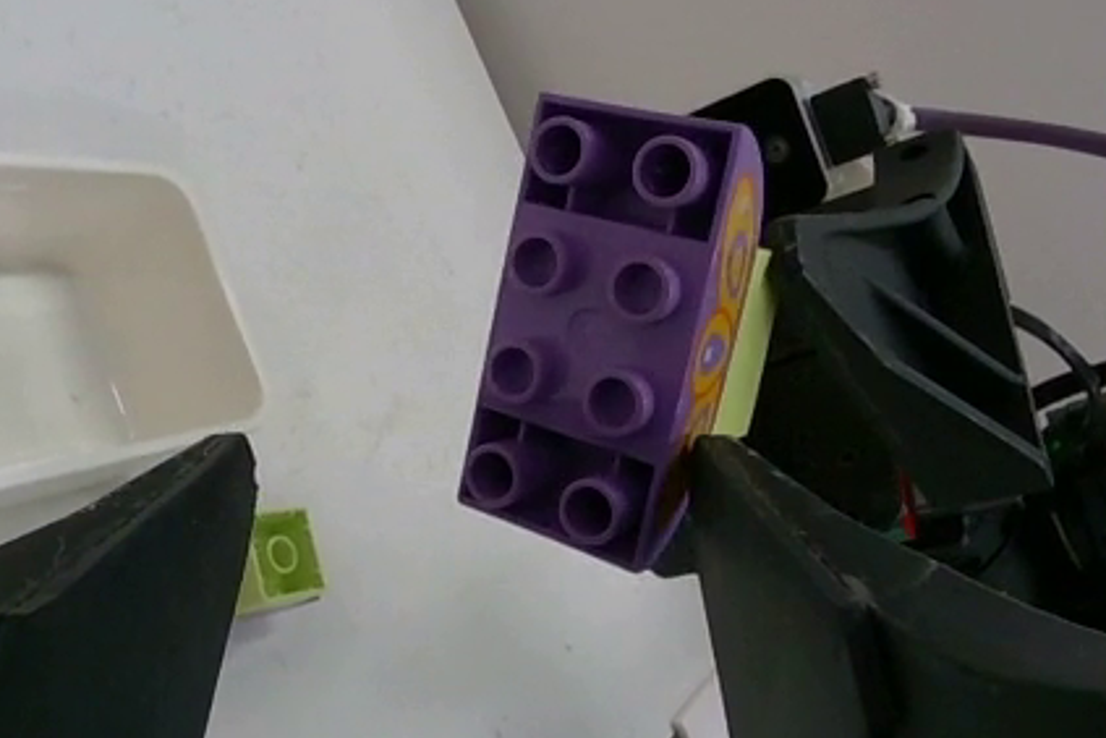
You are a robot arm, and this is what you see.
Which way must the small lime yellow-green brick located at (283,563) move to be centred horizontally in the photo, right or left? right
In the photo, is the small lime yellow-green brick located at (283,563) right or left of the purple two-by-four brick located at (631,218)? left
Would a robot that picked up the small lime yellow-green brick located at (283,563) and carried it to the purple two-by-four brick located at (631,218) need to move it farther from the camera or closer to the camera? closer
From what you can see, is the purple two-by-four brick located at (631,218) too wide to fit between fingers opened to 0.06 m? no
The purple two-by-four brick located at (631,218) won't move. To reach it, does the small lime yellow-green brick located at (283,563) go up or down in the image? up
